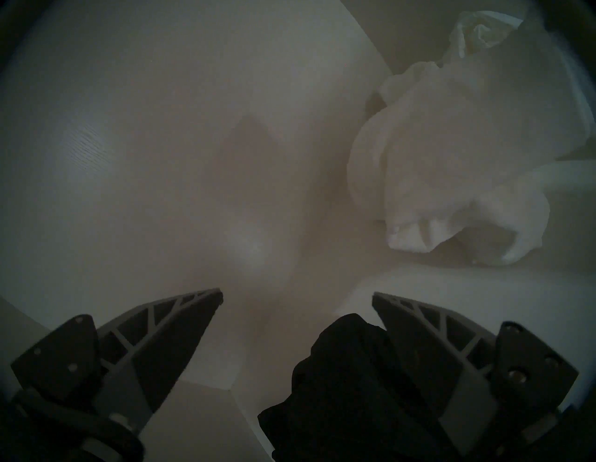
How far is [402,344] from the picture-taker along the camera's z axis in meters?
0.085

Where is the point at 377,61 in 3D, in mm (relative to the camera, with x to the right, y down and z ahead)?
(243, -502, 608)

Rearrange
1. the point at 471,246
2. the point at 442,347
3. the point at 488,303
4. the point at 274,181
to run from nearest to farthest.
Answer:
the point at 442,347
the point at 488,303
the point at 471,246
the point at 274,181

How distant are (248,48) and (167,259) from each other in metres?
0.416

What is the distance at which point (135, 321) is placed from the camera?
7.2cm

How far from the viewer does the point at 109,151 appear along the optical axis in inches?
11.35

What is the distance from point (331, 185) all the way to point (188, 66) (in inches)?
14.61

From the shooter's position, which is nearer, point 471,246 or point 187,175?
point 471,246

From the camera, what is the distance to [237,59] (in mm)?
384

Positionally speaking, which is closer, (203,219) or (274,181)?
(203,219)

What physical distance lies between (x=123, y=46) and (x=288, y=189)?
1.259 ft

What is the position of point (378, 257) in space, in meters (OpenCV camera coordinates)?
(0.133, 0.044, 0.361)

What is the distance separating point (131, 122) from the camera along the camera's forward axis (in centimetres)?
30.1

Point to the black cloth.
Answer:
[338,386]

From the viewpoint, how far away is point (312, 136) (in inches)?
19.38

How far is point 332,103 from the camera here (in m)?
0.519

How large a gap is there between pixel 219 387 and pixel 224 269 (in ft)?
0.784

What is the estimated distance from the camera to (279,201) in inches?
18.01
